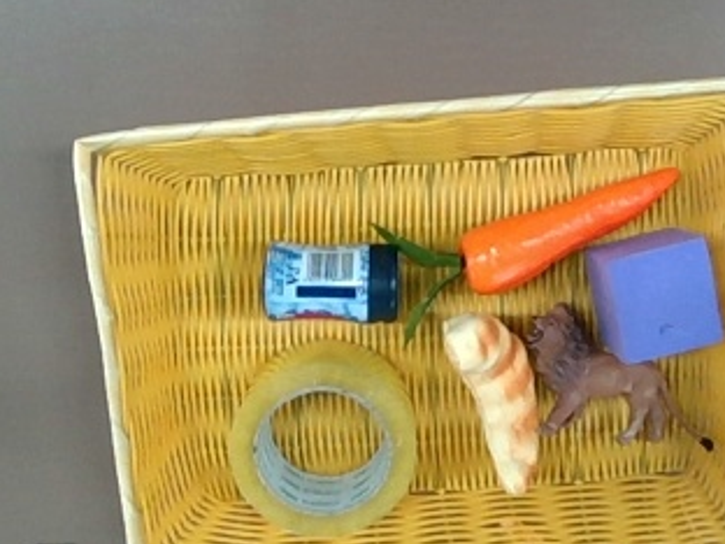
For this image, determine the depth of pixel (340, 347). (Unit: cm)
I'd estimate 56.2 centimetres.

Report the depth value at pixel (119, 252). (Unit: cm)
Looks like 51.7 centimetres.

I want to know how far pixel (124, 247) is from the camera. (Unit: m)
0.521 metres.

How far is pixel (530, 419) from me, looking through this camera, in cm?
That's 54.1 centimetres.

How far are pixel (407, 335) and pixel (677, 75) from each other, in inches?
Close to 8.9 inches.

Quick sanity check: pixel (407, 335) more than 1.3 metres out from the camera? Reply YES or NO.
NO

